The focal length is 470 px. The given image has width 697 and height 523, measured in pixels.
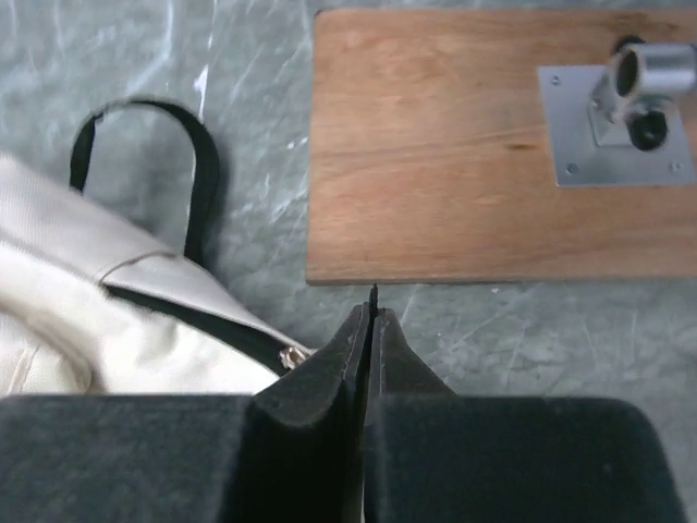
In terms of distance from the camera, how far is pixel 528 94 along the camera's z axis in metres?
0.34

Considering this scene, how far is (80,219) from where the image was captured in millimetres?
227

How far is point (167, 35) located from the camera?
1.279 ft

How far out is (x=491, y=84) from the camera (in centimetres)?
34.2

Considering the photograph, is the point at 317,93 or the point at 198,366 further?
the point at 317,93

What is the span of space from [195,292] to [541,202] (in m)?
0.23

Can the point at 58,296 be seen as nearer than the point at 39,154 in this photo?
Yes

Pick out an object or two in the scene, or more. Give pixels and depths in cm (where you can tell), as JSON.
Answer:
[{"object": "small metal zip slider", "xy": [295, 355]}, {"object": "wooden board", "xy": [445, 163], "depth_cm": 32.5}, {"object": "short tube", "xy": [667, 69], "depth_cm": 25.8}]

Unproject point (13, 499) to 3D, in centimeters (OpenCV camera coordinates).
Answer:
(-2.1, 1.5, 3.1)

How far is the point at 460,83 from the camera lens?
1.128ft

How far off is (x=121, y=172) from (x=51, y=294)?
181 millimetres

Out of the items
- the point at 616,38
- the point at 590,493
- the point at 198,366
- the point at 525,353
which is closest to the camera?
the point at 590,493

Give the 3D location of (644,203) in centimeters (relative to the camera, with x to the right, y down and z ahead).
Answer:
(20.3, -4.0, 30.5)

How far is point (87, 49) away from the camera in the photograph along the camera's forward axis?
0.39 m

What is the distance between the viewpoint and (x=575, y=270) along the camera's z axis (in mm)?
296

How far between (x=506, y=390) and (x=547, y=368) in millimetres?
30

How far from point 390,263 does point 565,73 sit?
0.20 metres

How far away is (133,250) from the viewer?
216mm
